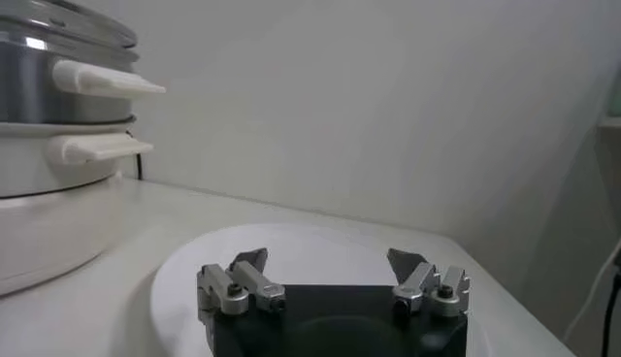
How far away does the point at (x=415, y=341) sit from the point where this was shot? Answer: 12.6 cm from the camera.
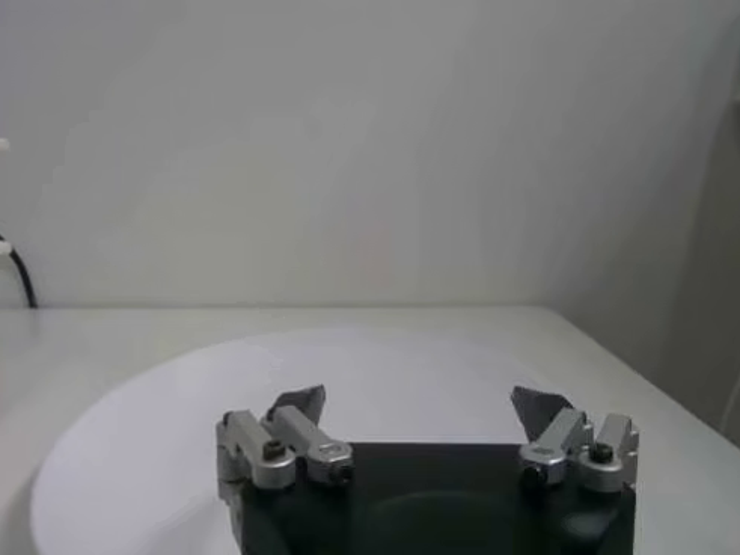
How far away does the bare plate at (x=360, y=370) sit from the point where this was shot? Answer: 41.8 cm from the camera.
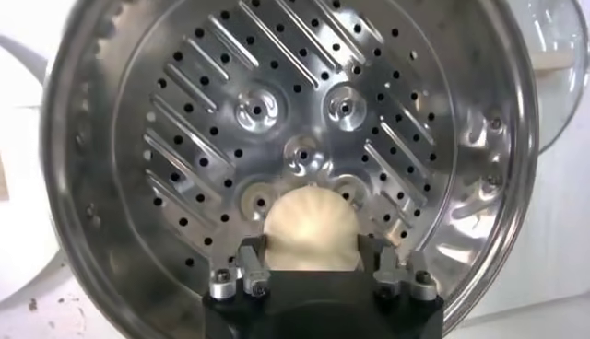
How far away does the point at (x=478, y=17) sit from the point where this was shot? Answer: 19.7 cm from the camera.
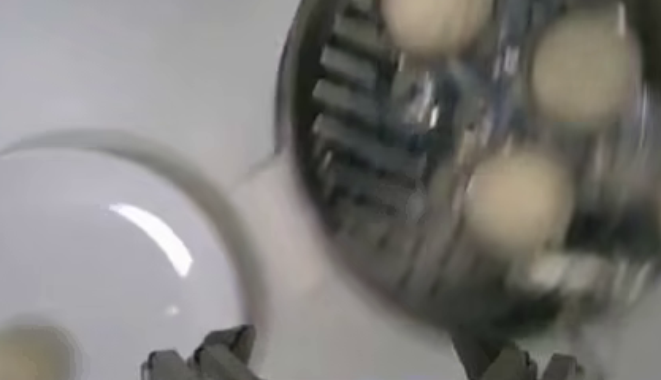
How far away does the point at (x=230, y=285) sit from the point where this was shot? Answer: 49.8 cm from the camera.
